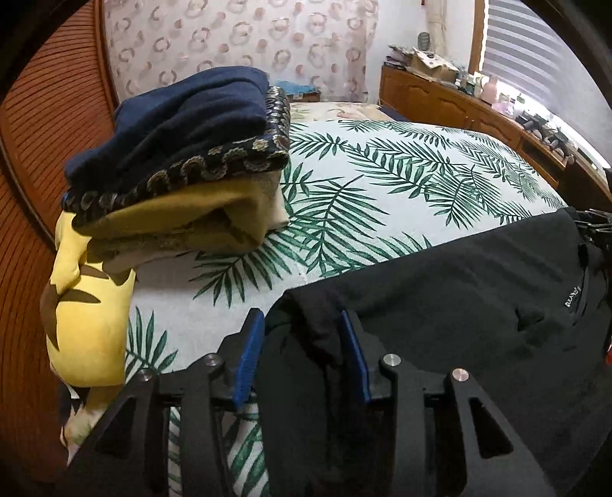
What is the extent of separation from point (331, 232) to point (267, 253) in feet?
0.163

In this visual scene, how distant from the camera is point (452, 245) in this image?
0.513 ft

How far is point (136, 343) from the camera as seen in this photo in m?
0.113

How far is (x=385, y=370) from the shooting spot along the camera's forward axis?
6.9cm

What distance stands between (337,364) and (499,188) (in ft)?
1.022

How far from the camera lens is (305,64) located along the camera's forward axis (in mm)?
1496

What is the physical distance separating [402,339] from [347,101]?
7.458 feet

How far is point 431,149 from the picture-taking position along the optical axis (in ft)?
0.907

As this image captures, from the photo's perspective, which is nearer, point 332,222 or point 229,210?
point 229,210

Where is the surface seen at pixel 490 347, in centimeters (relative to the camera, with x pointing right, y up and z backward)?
(11.8, -5.9, -10.5)

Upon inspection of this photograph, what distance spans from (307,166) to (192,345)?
194 millimetres

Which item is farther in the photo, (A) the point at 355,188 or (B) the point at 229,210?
(A) the point at 355,188

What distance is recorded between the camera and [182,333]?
120 mm

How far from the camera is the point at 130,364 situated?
0.339 ft

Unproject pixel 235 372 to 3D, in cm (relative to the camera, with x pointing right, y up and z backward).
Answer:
(-2.3, -4.0, -7.0)

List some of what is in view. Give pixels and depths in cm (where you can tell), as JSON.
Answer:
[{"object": "black garment", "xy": [459, 291], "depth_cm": 13.3}, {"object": "yellow plush toy", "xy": [88, 298]}, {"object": "small white logo", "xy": [573, 294]}, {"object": "palm-leaf bedspread", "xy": [383, 184], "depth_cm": 21.4}]

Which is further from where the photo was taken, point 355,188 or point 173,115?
point 355,188

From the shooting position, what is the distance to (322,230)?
174 millimetres
